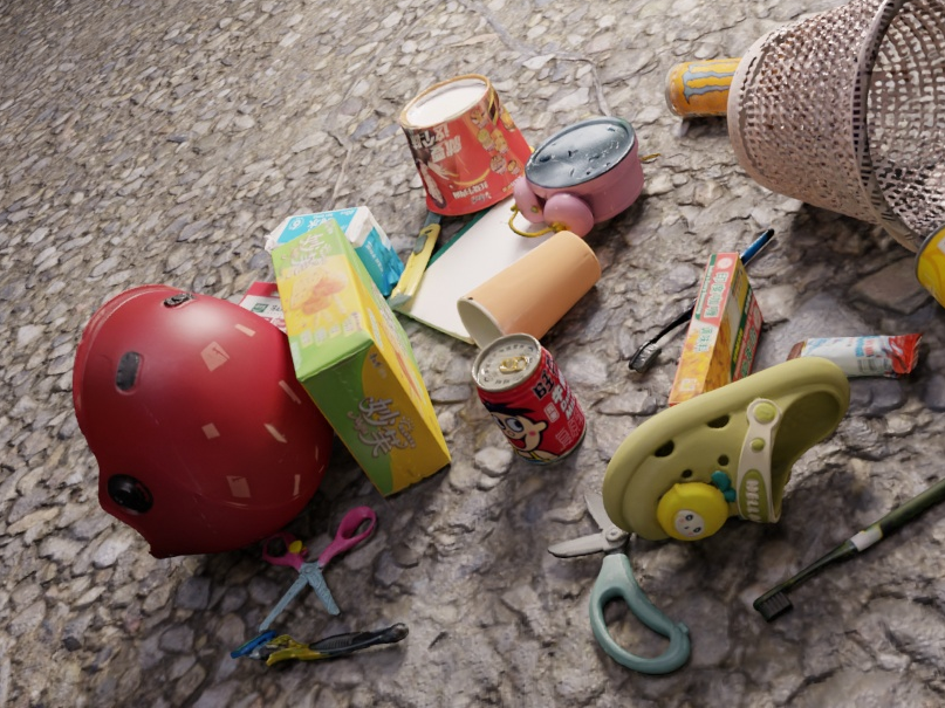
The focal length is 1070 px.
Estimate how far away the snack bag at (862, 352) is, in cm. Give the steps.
Edges: (787, 358), (919, 352)
True size parallel to the image plane ≈ 9.9 cm
Apparent size = √((919 − 787)² + (358 − 352)²) = 132 px
Depth = focal length × true size ÷ apparent size = 1070 × 9.9 ÷ 132 = 80.2 cm
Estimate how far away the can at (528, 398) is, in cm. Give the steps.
Edges: (495, 340), (561, 458)
True size parallel to the image plane ≈ 10.9 cm
Apparent size = √((561 − 495)² + (458 − 340)²) = 135 px
Depth = focal length × true size ÷ apparent size = 1070 × 10.9 ÷ 135 = 86.4 cm
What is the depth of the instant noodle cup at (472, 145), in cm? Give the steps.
Edges: (447, 79), (489, 207)
True size parallel to the image plane ≈ 14.8 cm
Apparent size = √((489 − 447)² + (207 − 79)²) = 135 px
Depth = focal length × true size ÷ apparent size = 1070 × 14.8 ÷ 135 = 117.3 cm
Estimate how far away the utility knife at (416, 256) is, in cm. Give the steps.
Edges: (439, 215), (396, 309)
True size parallel to the image plane ≈ 11.2 cm
Apparent size = √((439 − 396)² + (309 − 215)²) = 103 px
Depth = focal length × true size ÷ apparent size = 1070 × 11.2 ÷ 103 = 116.3 cm
